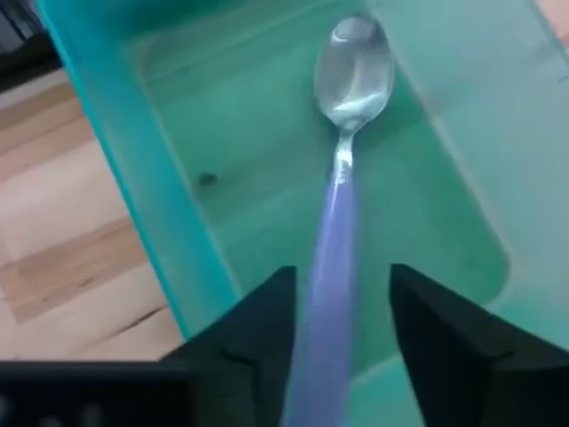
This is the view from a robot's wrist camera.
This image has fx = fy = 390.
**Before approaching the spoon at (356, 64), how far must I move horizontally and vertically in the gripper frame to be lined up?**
right: 0.8 centimetres, up: 6.1 centimetres

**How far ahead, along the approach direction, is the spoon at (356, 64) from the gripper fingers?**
8.1 centimetres

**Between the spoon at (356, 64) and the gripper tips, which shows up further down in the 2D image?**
the gripper tips

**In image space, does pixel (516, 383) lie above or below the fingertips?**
below

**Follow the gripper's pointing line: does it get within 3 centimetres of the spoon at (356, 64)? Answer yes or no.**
no

